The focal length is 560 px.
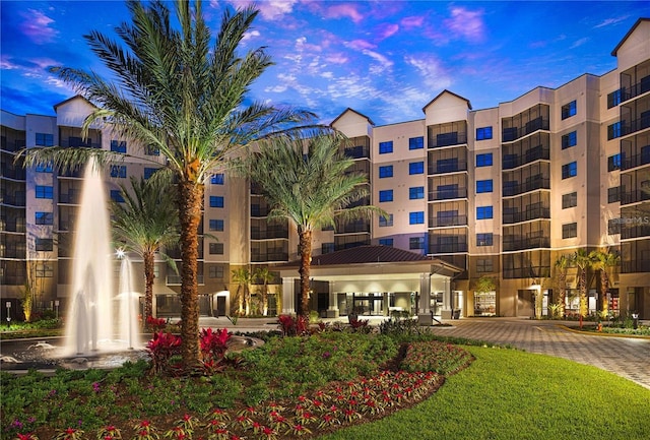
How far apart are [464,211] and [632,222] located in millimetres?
19646

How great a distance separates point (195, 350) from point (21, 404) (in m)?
4.24

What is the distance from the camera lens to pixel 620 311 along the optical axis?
46.0 metres

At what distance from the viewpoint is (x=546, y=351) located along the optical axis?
21.8 meters

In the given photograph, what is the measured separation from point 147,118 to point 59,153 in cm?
263

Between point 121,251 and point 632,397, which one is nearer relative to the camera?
point 632,397

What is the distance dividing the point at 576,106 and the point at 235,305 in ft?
135

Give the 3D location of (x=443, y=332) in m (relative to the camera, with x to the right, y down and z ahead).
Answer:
(6.72, 6.41, 31.72)

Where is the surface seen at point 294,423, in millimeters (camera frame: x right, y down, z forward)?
(-524, 3435, 9438)

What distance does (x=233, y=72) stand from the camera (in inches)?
602

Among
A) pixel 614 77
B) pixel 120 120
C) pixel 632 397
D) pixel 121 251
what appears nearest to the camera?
pixel 632 397

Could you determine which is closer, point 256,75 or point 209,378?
point 209,378

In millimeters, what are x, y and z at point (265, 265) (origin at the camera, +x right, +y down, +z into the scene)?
(-6953, 5349, 65312)

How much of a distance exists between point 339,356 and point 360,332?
8692mm

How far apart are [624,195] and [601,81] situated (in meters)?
11.1

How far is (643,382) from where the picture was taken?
46.6ft

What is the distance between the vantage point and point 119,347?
67.6 feet

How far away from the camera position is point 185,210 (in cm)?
1449

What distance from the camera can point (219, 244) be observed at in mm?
63875

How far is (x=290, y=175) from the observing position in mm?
26750

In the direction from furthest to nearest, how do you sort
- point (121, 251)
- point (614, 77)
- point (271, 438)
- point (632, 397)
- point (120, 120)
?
point (614, 77), point (121, 251), point (120, 120), point (632, 397), point (271, 438)

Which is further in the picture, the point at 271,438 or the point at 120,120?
the point at 120,120

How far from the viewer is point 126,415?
9594 mm
